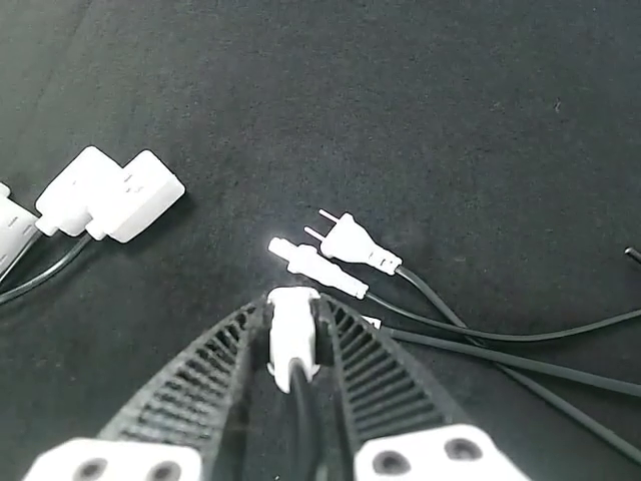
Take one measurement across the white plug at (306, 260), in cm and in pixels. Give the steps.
Physical size ≈ 5.2 cm
Endpoints: (269, 246), (366, 284)
Size in the image = √((366 − 269)² + (284 − 246)²) = 104 px
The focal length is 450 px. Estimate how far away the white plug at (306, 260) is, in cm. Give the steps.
Depth = focal length × physical size / size in the image = 450 × 5.2 / 104 = 22.5 cm
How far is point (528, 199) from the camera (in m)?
0.223
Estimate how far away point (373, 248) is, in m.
0.218
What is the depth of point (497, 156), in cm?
23.3
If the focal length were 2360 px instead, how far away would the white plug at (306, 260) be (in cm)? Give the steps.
Depth = focal length × physical size / size in the image = 2360 × 5.2 / 104 = 118.0 cm
